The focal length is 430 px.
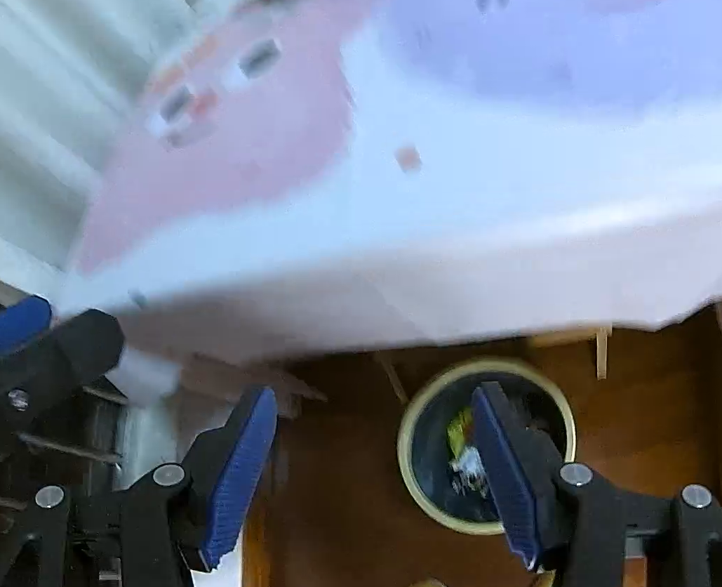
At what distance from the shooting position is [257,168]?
0.919ft

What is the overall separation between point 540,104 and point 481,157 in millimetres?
47

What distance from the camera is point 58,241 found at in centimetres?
44.7

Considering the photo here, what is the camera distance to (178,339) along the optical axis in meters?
0.34

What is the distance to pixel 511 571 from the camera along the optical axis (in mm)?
614

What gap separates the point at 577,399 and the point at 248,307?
0.65 m

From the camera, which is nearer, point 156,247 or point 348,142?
point 348,142

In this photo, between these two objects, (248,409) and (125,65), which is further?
(125,65)

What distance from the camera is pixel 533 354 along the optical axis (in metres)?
0.76

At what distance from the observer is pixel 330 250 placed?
0.22 meters

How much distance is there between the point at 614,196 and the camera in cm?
16.4

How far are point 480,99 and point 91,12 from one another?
0.59 meters

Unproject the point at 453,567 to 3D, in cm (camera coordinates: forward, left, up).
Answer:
(66.2, -16.4, -50.1)

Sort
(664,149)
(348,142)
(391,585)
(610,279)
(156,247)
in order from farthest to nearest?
1. (391,585)
2. (156,247)
3. (348,142)
4. (610,279)
5. (664,149)

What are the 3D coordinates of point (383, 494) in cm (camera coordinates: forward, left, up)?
(77.9, -4.1, -39.2)

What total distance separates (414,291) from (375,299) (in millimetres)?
25

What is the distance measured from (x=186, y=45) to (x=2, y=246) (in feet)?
1.19

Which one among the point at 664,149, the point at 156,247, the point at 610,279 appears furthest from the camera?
the point at 156,247

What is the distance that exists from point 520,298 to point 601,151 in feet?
0.31

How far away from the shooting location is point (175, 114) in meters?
0.40

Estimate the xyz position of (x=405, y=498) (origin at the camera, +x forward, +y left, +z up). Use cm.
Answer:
(75.6, -8.3, -39.1)

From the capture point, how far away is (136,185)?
367 millimetres

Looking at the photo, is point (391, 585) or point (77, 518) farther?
point (391, 585)
